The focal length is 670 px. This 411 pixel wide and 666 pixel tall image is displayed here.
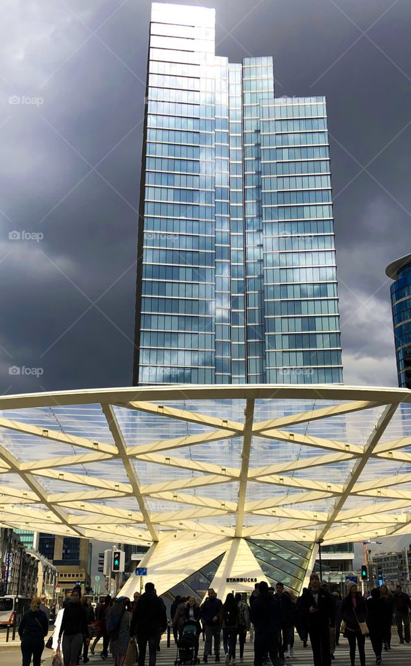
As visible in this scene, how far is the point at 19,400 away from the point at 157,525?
22.8 m

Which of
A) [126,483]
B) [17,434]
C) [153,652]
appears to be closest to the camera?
[153,652]

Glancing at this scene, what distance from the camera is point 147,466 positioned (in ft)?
91.6

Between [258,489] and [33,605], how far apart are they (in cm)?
2069

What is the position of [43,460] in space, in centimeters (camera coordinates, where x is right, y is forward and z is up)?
(-656, 2731, -521)

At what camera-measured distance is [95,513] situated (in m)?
36.4

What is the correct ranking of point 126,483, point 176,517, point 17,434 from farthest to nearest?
point 176,517 → point 126,483 → point 17,434

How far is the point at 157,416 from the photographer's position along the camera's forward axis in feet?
72.5

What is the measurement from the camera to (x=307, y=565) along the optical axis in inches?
1737

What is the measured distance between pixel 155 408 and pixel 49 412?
11.1ft

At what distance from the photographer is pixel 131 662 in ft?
50.0

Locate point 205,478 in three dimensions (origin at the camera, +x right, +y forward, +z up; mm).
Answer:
(-9, 29023, -6342)

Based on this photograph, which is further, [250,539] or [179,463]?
[250,539]

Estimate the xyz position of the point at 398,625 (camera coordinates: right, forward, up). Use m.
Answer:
(6.02, 20.65, -9.14)

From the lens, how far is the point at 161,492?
1244 inches

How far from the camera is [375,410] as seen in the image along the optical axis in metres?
21.6

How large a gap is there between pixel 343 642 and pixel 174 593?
720 inches

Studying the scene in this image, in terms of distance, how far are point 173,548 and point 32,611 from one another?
31.0 m

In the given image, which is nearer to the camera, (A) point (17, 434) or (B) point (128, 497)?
(A) point (17, 434)

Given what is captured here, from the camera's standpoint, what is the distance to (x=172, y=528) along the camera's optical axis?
4226 cm

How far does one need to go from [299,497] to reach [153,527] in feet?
36.9

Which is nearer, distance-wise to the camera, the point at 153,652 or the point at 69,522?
the point at 153,652

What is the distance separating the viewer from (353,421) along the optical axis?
22456 mm
